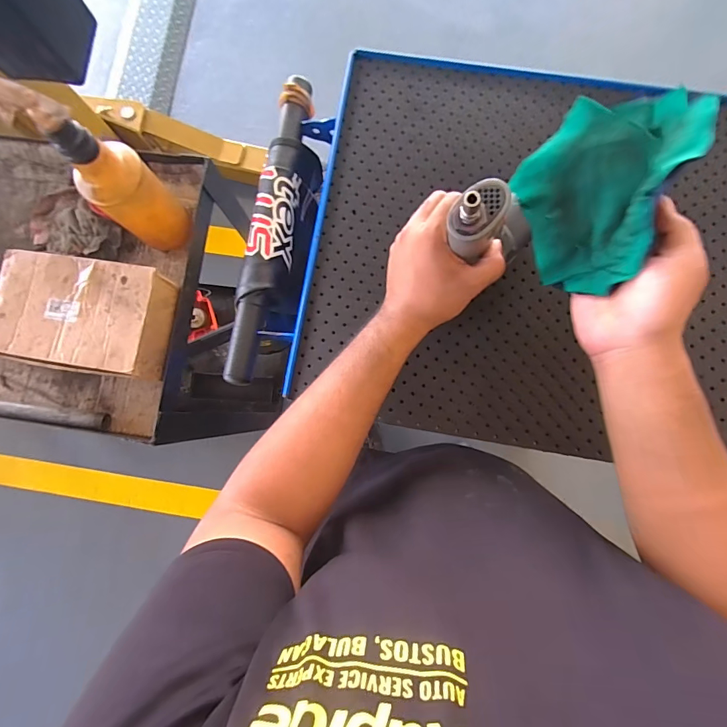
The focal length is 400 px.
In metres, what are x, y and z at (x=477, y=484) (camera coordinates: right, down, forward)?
(0.102, 0.108, 0.360)

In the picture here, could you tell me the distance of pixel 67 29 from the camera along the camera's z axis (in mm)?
824

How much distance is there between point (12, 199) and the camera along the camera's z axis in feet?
2.23

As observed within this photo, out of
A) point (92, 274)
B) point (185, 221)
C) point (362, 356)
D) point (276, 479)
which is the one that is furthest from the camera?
point (185, 221)

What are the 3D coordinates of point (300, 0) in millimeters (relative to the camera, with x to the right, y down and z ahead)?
(-266, -1546, 1717)

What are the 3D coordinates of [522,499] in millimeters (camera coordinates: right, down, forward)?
(134, 115, 342)

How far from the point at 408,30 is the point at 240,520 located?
81.40 inches

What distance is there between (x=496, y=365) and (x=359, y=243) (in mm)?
220

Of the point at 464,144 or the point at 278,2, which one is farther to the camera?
the point at 278,2

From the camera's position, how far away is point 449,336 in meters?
0.48

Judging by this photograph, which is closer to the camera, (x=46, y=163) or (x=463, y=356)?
(x=463, y=356)

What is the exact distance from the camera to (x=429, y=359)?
18.62 inches

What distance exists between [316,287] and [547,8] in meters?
1.99

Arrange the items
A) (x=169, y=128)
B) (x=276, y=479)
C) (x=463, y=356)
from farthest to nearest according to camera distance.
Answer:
(x=169, y=128)
(x=463, y=356)
(x=276, y=479)

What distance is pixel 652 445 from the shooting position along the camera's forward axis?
12.08 inches

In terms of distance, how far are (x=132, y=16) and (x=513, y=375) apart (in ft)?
7.29

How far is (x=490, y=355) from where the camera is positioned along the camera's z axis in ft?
1.56

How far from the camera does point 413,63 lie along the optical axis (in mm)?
523

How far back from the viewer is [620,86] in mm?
503

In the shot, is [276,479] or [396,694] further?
[276,479]

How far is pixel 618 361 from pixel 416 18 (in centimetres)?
198.9

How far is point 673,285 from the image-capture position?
0.944ft

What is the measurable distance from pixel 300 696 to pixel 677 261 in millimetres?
347
